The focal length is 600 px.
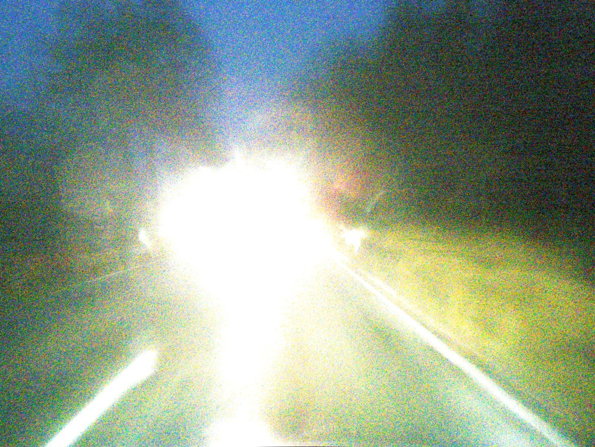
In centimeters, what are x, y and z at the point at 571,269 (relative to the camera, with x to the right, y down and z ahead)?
(677, 107, 1478)

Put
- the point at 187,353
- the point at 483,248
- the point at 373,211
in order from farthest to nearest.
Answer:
the point at 373,211, the point at 483,248, the point at 187,353

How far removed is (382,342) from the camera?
788 centimetres

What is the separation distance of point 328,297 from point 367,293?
1.18 metres

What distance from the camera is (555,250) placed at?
16959 mm

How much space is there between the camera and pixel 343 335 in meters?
8.30

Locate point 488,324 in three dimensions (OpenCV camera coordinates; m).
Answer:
(2.45, 1.23, 7.66)

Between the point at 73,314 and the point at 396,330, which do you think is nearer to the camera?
the point at 396,330

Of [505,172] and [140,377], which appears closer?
[140,377]

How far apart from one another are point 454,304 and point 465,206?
48.6ft

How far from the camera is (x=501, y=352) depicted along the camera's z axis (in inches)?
259

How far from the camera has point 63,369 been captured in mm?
6445

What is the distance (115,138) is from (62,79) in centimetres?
558

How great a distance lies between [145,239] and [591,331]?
66.8ft

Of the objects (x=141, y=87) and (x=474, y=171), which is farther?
(x=141, y=87)

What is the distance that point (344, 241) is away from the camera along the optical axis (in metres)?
26.2

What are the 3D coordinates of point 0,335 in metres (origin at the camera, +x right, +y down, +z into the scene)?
(-4.04, 1.45, 8.24)

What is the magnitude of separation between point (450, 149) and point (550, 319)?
1810 centimetres

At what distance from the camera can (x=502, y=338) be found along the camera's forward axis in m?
6.85

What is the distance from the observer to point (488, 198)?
70.3ft

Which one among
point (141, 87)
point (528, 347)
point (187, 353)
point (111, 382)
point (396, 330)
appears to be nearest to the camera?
point (111, 382)

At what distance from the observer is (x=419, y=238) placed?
28.0 meters

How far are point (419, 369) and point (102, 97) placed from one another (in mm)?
28698
